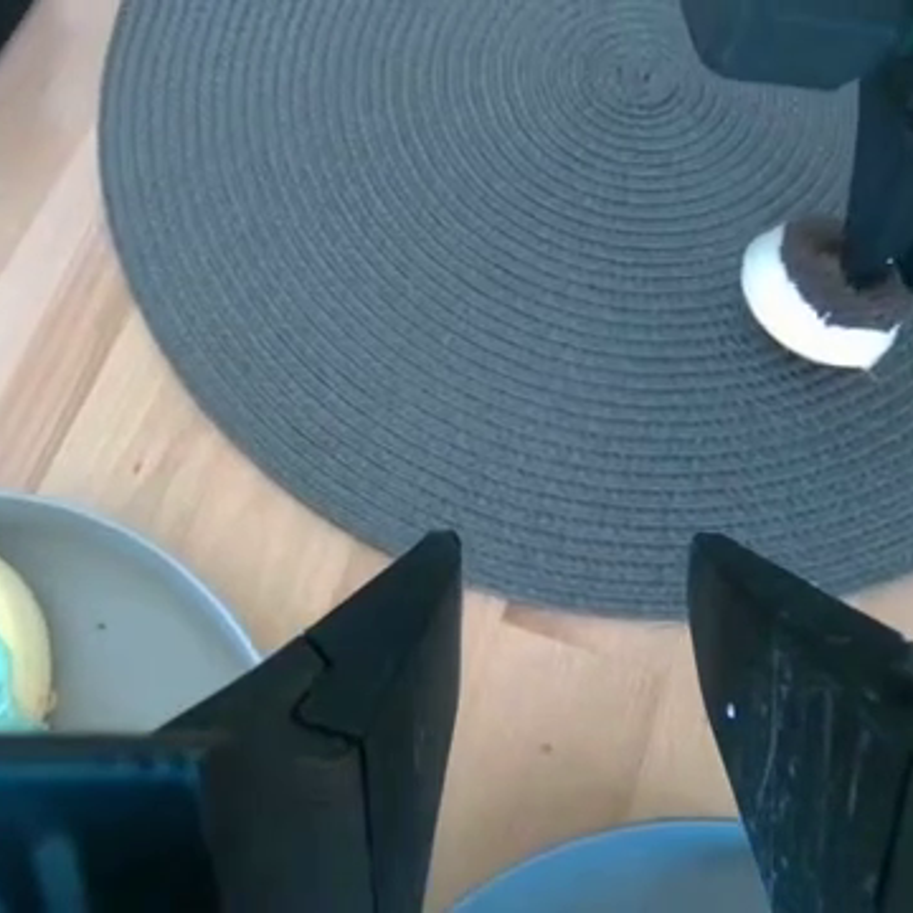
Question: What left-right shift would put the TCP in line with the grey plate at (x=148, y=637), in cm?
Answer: Left: 10.2 centimeters.

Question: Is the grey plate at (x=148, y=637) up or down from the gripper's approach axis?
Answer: Down.

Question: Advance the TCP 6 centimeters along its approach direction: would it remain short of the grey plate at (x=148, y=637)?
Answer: Yep.

